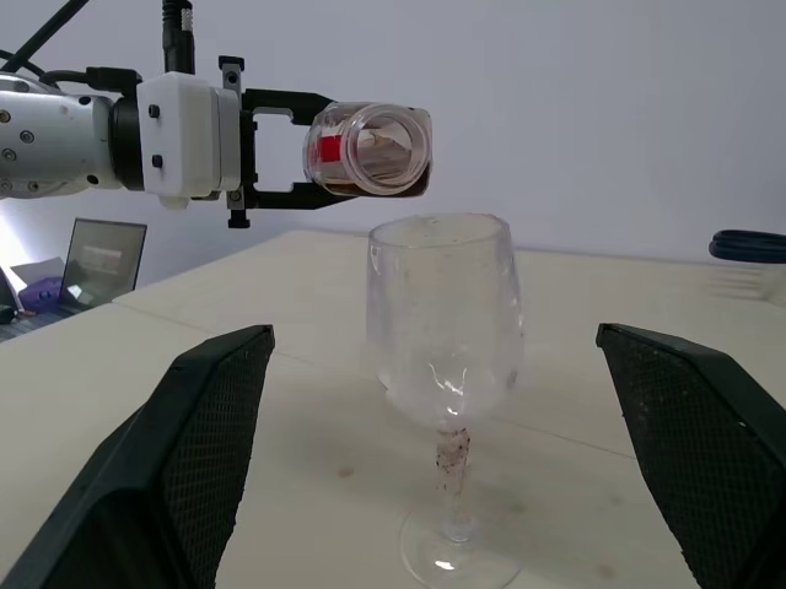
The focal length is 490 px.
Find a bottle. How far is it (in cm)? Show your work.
Pixel: (366, 147)
Opposite edges: (303, 149), (430, 149)
Span in pixels = 430 - 303 = 127 px
True span ≈ 6.2 cm
Depth = focal length × true span / span in pixels = 490 × 6.2 / 127 = 23.9 cm
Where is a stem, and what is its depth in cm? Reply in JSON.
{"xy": [455, 442], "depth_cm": 23.6}
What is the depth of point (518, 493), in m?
0.292
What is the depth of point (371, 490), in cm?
30.2
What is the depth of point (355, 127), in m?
0.218
